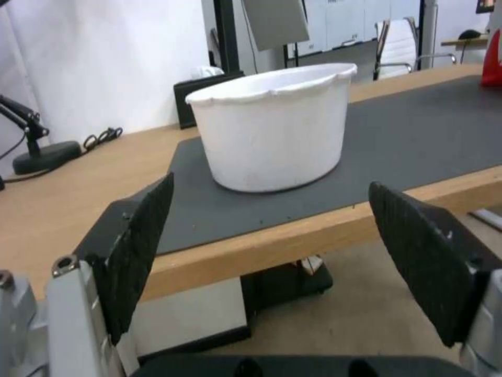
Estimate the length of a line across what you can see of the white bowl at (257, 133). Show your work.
Physical size ≈ 18.0 cm
Endpoints: (203, 145), (345, 116)
Size in pixels = √((345 − 203)² + (145 − 116)²) = 145 px
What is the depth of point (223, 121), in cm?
28.2
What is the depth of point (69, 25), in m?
0.739
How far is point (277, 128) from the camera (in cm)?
27.0
